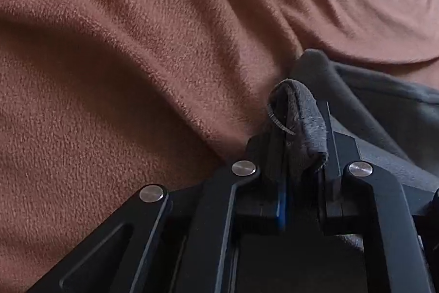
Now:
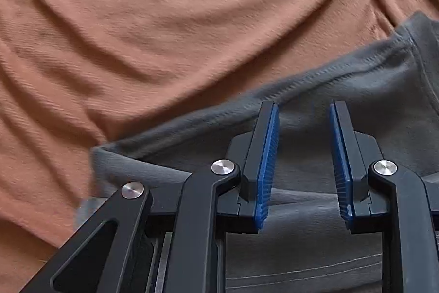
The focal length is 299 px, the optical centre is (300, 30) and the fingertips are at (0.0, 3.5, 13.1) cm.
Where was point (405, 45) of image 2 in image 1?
out of view
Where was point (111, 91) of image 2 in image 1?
[313, 16]
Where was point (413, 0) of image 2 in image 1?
out of view
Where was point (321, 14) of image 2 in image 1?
[432, 63]
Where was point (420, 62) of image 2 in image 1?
out of view
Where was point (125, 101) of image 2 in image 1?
[324, 32]
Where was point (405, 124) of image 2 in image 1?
out of view
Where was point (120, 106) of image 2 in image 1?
[319, 33]
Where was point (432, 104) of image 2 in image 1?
out of view
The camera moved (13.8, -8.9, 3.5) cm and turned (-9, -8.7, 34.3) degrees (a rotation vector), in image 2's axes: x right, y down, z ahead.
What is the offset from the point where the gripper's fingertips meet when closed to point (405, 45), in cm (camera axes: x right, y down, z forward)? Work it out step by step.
Same point in image 1: out of view, so can't triangulate
Depth by eye ≈ 18.4 cm
Right of the camera ≈ 6.7 cm
Down from the camera ≈ 1.0 cm
Offset = (right, down, depth) - fingertips = (6.7, 1.0, 18.4) - (0.0, 3.5, 13.1) = (6.7, -2.5, 5.3) cm
Between the fingers? no
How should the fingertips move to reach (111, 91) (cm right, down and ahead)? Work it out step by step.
Same point in image 1: (313, 16)
Lens distortion: too large to triangulate
Depth by eye ≈ 15.7 cm
Right of the camera ≈ -11.8 cm
Down from the camera ≈ 3.8 cm
Offset = (right, down, depth) - fingertips = (-11.8, 3.8, 15.7) - (0.0, 3.5, 13.1) = (-11.8, 0.3, 2.6) cm
Between the fingers? no
